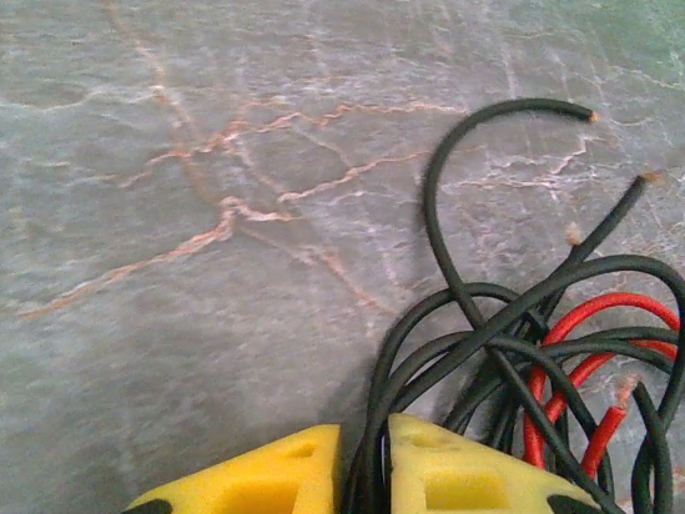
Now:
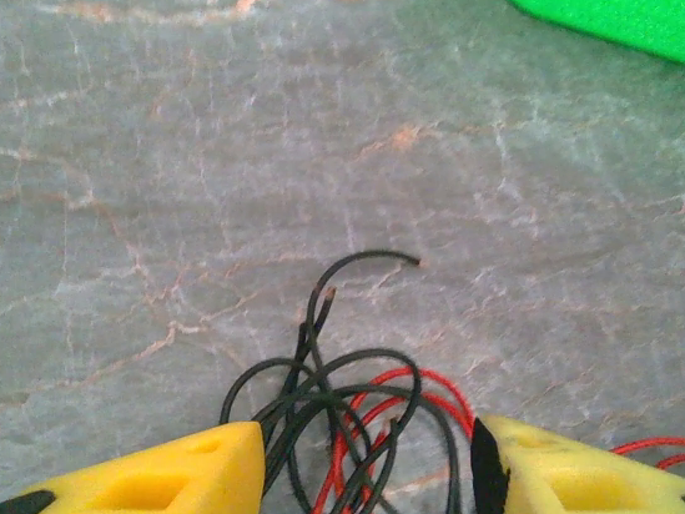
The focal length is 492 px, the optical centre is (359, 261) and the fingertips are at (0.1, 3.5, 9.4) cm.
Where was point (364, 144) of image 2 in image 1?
out of view
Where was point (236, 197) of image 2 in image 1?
out of view
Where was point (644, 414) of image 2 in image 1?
out of view
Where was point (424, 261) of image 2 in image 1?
[616, 141]
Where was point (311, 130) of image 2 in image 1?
out of view
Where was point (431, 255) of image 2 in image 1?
[623, 133]
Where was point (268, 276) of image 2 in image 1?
[393, 135]
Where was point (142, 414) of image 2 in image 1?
[175, 375]
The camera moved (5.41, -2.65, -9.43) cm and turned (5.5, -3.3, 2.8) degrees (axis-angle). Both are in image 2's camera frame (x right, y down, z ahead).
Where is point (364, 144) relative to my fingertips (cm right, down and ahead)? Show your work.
In image 1: out of view, so can't triangulate
Estimated depth ~ 25.7 cm
Right of the camera = (x - centre x) * depth / focal length = (364 - 359) * 25.7 / 492 = 0.3 cm
Down from the camera = (y - centre y) * depth / focal length = (144 - 261) * 25.7 / 492 = -6.1 cm
From the fingertips = (right, down, depth) - fingertips = (0.3, -6.1, 25.7) - (0.1, 3.5, 9.4) = (0.2, -9.6, 16.3) cm
If I closed now, would that point be between the fingertips? no
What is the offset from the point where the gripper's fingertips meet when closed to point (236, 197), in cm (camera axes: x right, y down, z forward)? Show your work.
In image 1: out of view, so can't triangulate
Estimated depth ~ 22.5 cm
Right of the camera = (x - centre x) * depth / focal length = (236 - 359) * 22.5 / 492 = -5.6 cm
Down from the camera = (y - centre y) * depth / focal length = (197 - 261) * 22.5 / 492 = -2.9 cm
From the fingertips = (right, down, depth) - fingertips = (-5.6, -2.9, 22.5) - (0.1, 3.5, 9.4) = (-5.7, -6.4, 13.1) cm
If I closed now, would that point be between the fingertips? no
